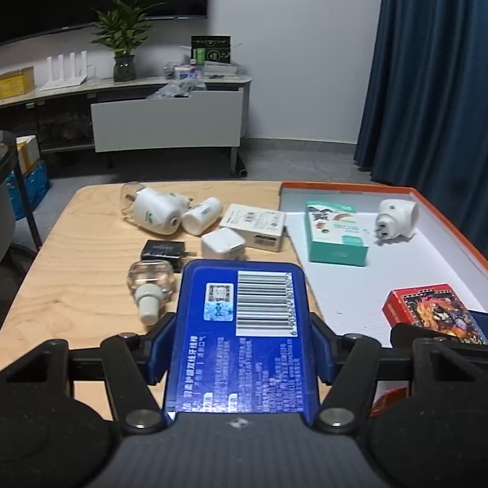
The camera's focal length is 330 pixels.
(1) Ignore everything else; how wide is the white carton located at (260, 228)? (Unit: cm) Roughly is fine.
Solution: 8 cm or so.
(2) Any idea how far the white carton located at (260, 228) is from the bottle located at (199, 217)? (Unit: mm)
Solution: I get 76 mm.
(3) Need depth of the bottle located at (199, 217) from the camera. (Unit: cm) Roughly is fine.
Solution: Around 40 cm.
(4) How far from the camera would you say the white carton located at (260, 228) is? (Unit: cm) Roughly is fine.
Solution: Depth: 40 cm.
